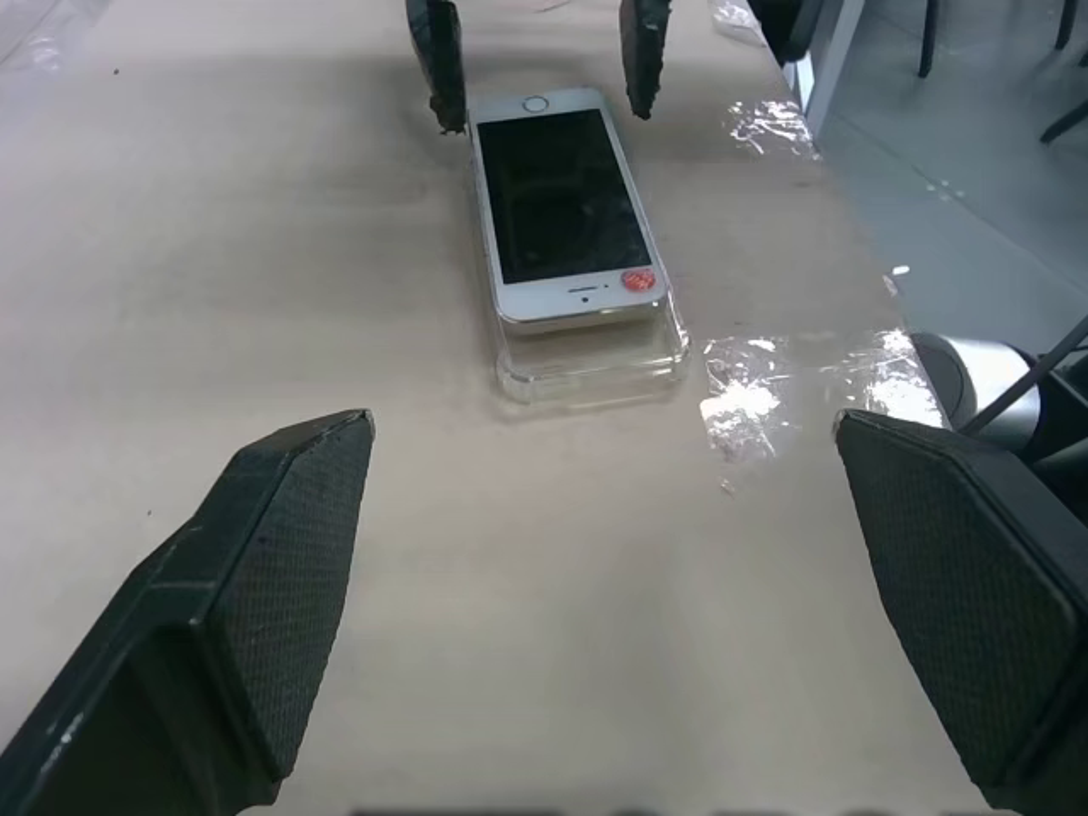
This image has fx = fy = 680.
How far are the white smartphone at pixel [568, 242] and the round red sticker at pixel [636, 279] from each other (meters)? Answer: roughly 0.027 m
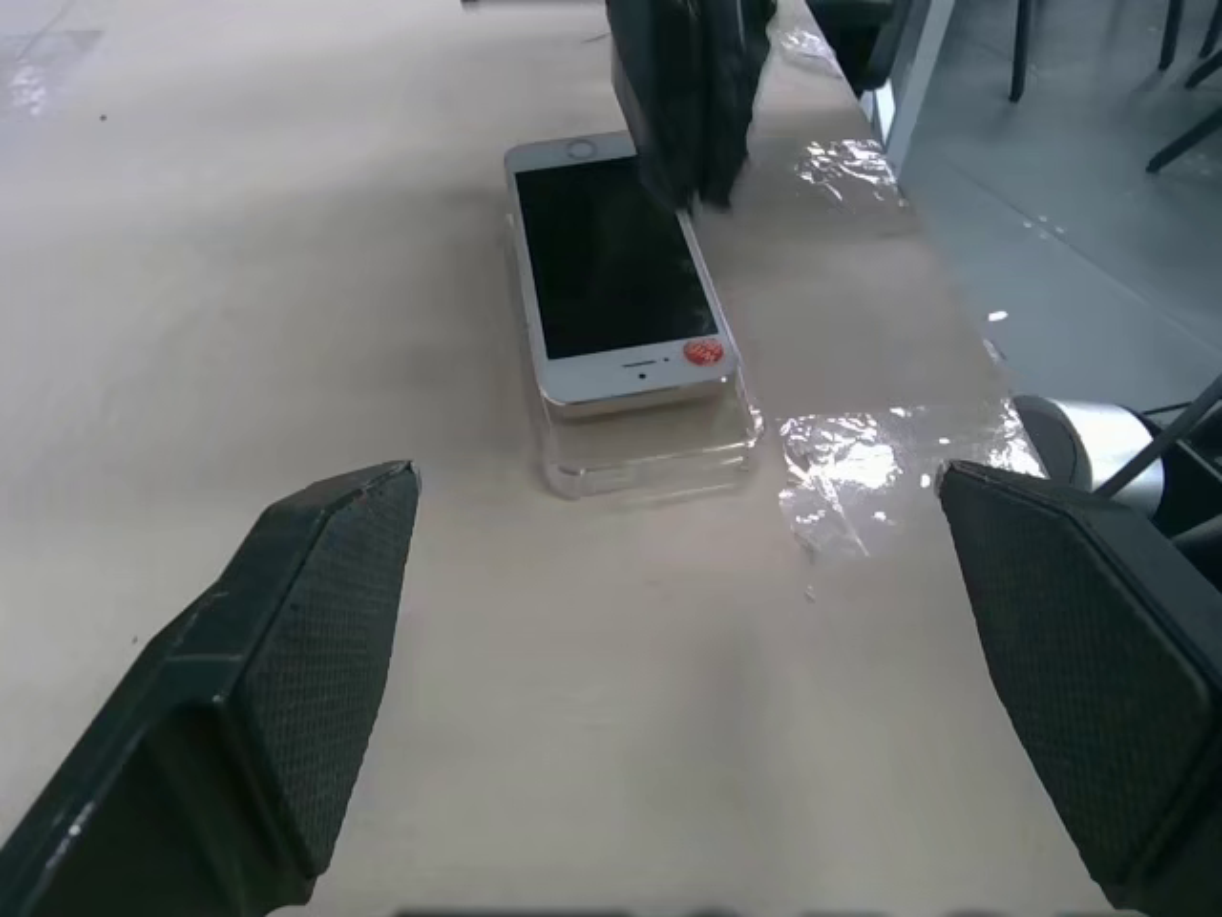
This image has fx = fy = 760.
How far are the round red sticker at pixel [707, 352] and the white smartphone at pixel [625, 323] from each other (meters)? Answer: roughly 0.025 m
